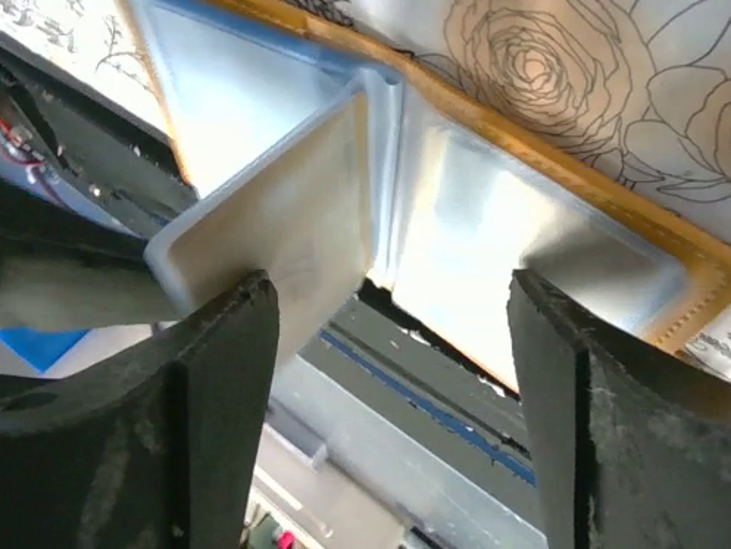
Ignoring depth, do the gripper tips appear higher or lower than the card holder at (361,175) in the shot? lower
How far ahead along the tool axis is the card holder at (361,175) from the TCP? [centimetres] 2.4 centimetres
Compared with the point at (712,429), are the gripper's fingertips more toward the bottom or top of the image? top
